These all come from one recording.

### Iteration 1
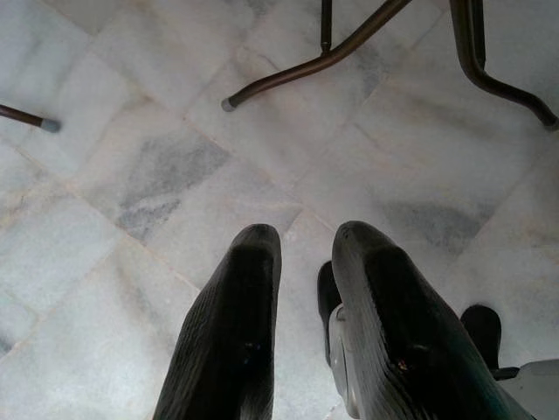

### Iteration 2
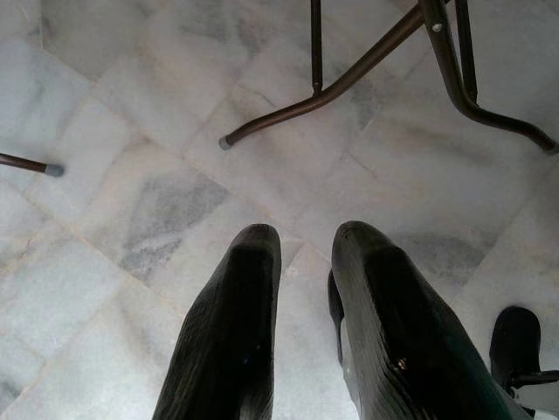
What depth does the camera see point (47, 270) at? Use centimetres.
74.3cm
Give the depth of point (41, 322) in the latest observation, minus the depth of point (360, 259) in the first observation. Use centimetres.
64.7cm
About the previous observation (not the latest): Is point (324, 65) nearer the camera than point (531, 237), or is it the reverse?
Point (324, 65)
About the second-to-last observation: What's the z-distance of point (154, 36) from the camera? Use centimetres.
81.2cm
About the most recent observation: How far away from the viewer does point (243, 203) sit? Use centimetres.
72.2cm
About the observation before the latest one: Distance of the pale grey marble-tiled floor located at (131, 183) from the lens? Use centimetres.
72.7cm
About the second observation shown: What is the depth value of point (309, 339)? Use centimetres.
65.3cm
